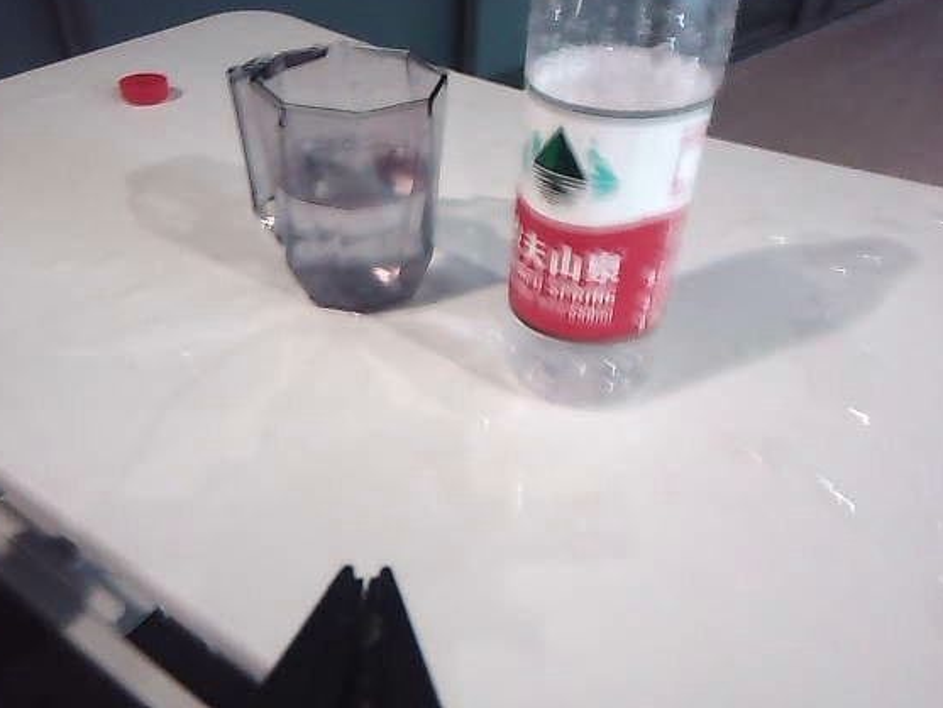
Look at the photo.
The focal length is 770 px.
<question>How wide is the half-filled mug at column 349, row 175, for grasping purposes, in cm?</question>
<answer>Just about 8.9 cm.</answer>
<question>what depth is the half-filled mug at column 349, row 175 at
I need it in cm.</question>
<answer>I'd say 31.0 cm.</answer>
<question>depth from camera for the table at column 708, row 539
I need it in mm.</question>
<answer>Looks like 264 mm.</answer>
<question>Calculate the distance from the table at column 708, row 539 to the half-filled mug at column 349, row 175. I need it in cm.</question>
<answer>Estimated: 19.0 cm.</answer>
